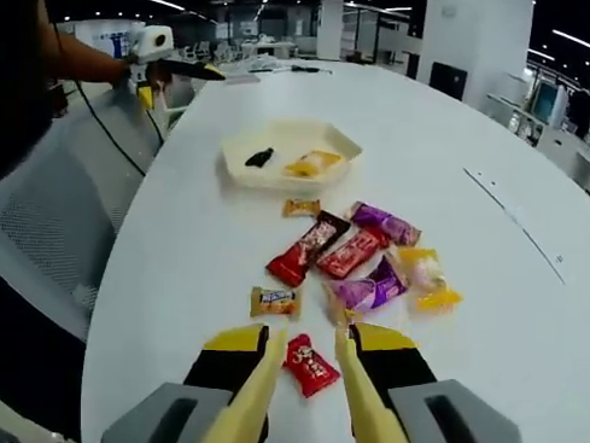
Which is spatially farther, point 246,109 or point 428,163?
point 246,109

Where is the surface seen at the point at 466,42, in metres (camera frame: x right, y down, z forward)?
(1.862, -1.991, 1.820)

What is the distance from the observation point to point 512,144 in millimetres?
588

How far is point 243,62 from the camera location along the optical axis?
4.078 ft

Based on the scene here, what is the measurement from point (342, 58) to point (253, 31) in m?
2.449

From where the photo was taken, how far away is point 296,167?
34.2 centimetres

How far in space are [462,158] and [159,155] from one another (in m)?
0.616

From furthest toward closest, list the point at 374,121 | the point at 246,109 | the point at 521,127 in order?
1. the point at 521,127
2. the point at 246,109
3. the point at 374,121

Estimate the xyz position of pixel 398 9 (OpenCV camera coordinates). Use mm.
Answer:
(2515, -5387, 4371)

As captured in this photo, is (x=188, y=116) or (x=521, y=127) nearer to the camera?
(x=188, y=116)

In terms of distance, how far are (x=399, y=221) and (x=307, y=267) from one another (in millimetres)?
118

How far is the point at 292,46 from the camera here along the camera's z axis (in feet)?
15.725

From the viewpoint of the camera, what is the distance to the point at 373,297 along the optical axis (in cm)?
19.6

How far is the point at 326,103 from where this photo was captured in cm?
67.0

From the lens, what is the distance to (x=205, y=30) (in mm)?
5082

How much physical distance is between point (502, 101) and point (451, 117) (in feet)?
6.294

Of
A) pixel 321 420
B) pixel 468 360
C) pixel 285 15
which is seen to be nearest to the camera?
pixel 321 420

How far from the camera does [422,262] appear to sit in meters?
0.224

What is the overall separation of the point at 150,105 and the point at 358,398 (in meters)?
0.404

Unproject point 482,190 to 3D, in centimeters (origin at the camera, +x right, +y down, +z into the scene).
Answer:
(32.9, -5.5, 36.1)

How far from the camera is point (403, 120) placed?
0.602m

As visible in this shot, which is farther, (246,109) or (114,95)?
(246,109)

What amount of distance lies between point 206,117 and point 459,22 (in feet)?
10.317
